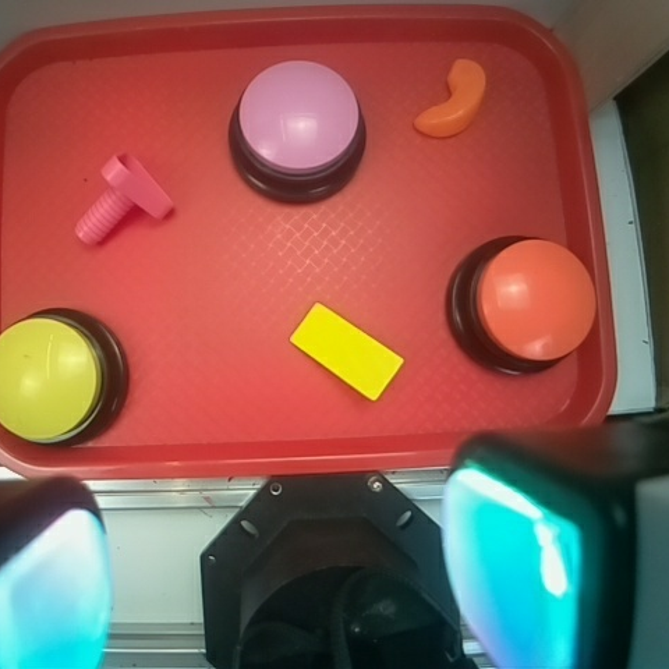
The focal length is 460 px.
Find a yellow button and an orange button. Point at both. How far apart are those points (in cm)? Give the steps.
Yellow button: pixel (49, 378), depth ≈ 25.4 cm
Orange button: pixel (531, 298), depth ≈ 25.4 cm
Offset in the image plane ≈ 27.5 cm
Depth offset = 25.4 - 25.4 = 0.0 cm
Distance = √(offset in the image plane² + depth offset²) = √(27.5² + 0.0²) = 27.5 cm
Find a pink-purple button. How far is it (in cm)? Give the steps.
Location: (298, 124)
Edges: (257, 75), (339, 157)
Size in the image = √((339 - 257)² + (157 - 75)²) = 116 px
Physical size ≈ 6.9 cm
Depth = focal length × physical size / size in the image = 460 × 6.9 / 116 = 27.4 cm
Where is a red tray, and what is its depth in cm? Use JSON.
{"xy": [208, 314], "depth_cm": 29.1}
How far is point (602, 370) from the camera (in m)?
0.276
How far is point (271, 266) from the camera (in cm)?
29.2
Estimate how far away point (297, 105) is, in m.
0.261
